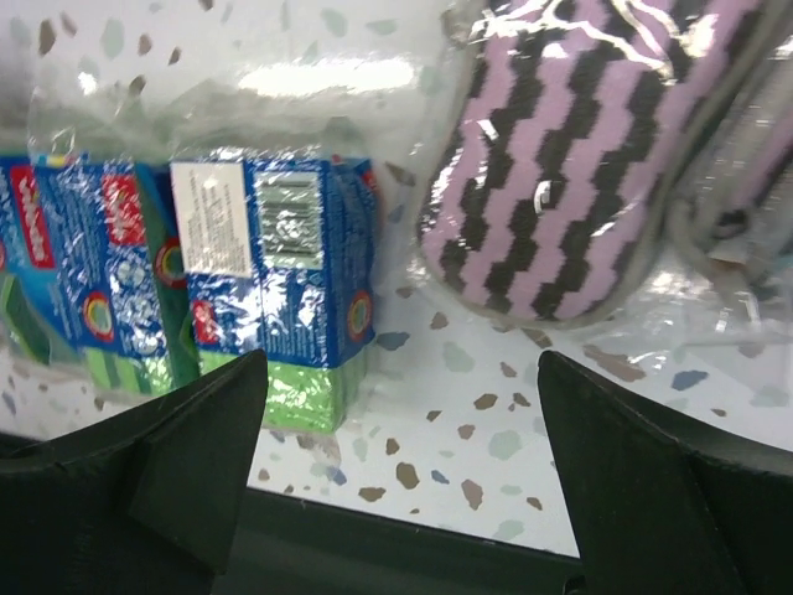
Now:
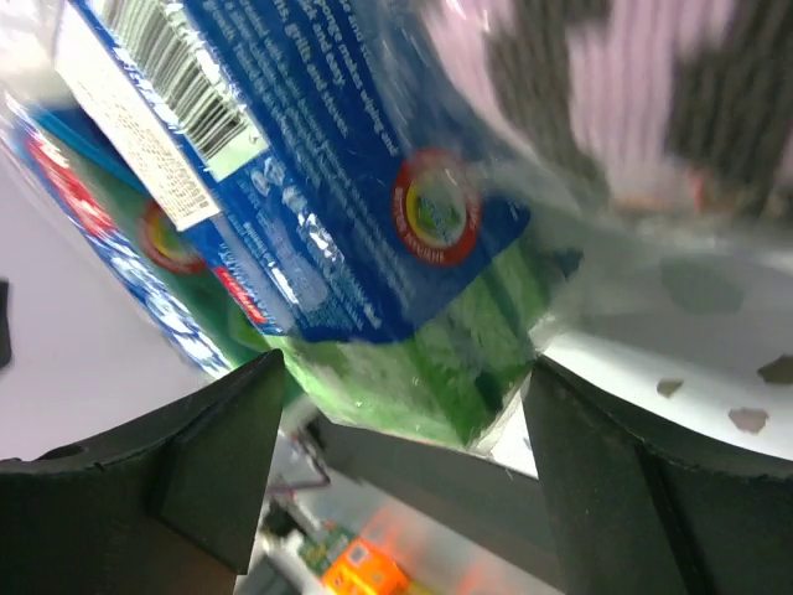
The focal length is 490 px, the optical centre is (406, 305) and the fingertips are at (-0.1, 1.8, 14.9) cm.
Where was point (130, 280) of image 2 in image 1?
[122, 279]
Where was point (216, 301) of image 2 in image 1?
[176, 312]
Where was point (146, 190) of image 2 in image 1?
[178, 237]
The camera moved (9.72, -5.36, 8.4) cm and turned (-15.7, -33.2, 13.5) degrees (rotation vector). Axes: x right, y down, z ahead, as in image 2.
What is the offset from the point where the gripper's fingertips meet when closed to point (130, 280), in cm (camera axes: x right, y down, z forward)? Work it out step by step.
Match in image 1: (122, 279)
Lens distortion: small
With the camera's turn undone = (122, 279) rotated by (15.7, 33.2, -13.5) degrees = (414, 180)
Disparity in x = 414 - 130 = 284 px
Pixels from centre = 414 - 406 = 8 px
Depth = (focal length * move right - pixels from centre * move ahead) / disparity = (490 * 9.72 - 8 * 8.4) / 284 = (4762.8 - 67.2) / 284 = 4695.6 / 284 = 16.5 cm
Right of the camera = (x - centre x) * depth / focal length = (130 - 406) * 16.5 / 490 = -9.3 cm
Down from the camera = (y - centre y) * depth / focal length = (280 - 305) * 16.5 / 490 = -0.8 cm
From the fingertips = (right, down, depth) - fingertips = (-9.3, -0.8, 16.5) - (-0.1, 1.8, 14.9) = (-9.2, -2.6, 1.6) cm
Would the fingertips close on that exact spot? no
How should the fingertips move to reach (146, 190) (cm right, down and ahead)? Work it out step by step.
Match in image 1: (178, 237)
Lens distortion: small
With the camera's turn undone = (178, 237) rotated by (15.7, 33.2, -13.5) degrees = (446, 124)
Disparity in x = 446 - 146 = 300 px
Pixels from centre = 446 - 406 = 40 px
Depth = (focal length * move right - pixels from centre * move ahead) / disparity = (490 * 9.72 - 40 * 8.4) / 300 = (4762.8 - 336) / 300 = 4426.8 / 300 = 14.8 cm
Right of the camera = (x - centre x) * depth / focal length = (146 - 406) * 14.8 / 490 = -7.9 cm
Down from the camera = (y - centre y) * depth / focal length = (190 - 305) * 14.8 / 490 = -3.5 cm
From the fingertips = (right, down, depth) - fingertips = (-7.9, -3.5, 14.8) - (-0.1, 1.8, 14.9) = (-7.8, -5.3, -0.1) cm
Would the fingertips close on that exact spot? no
